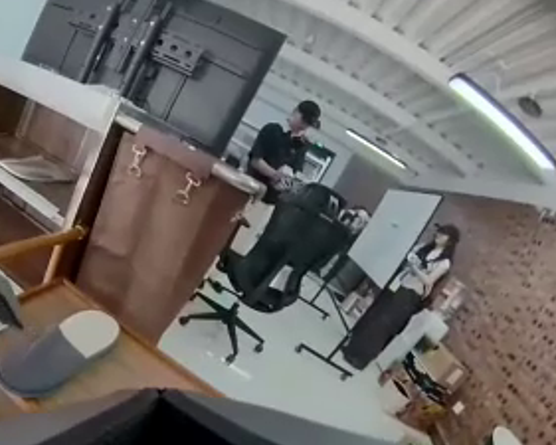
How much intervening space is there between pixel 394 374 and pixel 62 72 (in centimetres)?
354.0

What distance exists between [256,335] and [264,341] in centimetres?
7.4

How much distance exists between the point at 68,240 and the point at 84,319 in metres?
0.178

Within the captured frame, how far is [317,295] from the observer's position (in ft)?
12.505

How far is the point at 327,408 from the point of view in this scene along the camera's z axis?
6.601 feet

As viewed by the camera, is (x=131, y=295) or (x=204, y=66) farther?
(x=204, y=66)

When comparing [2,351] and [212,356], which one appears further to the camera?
[212,356]

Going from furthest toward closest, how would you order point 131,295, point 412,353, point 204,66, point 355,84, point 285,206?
1. point 355,84
2. point 412,353
3. point 285,206
4. point 204,66
5. point 131,295

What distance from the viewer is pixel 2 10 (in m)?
1.656

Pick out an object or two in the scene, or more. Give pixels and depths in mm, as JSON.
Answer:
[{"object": "slipper", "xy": [46, 351], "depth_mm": 346}]

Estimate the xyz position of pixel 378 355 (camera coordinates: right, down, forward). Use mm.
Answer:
(1159, 1395, 3238)

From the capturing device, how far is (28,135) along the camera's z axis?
3.090ft

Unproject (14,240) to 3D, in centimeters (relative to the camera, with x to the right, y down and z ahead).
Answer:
(-90.8, 5.3, 77.4)

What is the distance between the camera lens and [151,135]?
1.717ft

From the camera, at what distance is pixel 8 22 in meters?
1.774

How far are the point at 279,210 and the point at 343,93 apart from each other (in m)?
3.617

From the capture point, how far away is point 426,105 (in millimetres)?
3783

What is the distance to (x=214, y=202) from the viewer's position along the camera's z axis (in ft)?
1.867
